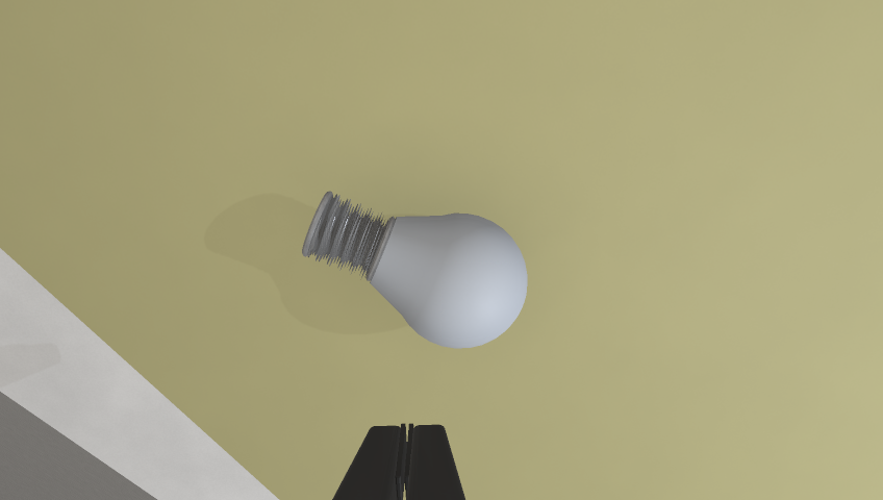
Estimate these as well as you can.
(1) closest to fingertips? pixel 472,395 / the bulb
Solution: Should be the bulb.
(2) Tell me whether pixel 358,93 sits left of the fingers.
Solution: yep
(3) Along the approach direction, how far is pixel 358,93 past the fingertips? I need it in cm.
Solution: Roughly 11.1 cm ahead of the tips.
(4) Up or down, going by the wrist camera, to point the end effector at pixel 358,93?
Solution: Up, in the camera frame.
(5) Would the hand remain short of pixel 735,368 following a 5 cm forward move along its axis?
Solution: yep
